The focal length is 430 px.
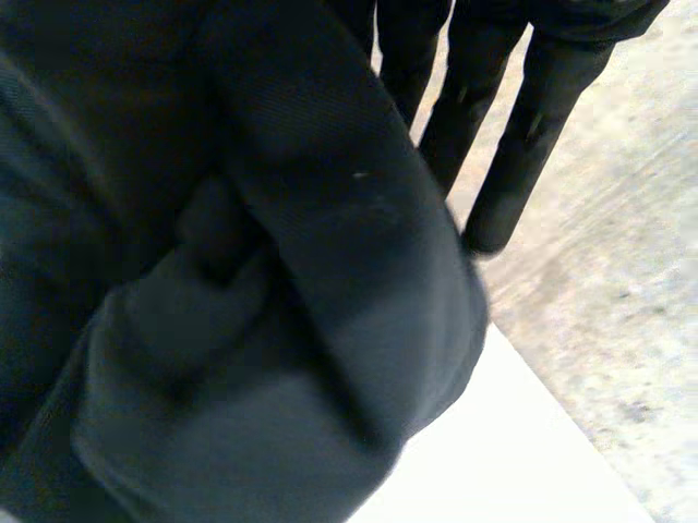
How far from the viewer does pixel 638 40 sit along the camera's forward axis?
55.3 centimetres

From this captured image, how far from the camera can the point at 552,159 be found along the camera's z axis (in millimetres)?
590

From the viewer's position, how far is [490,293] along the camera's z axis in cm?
60.8
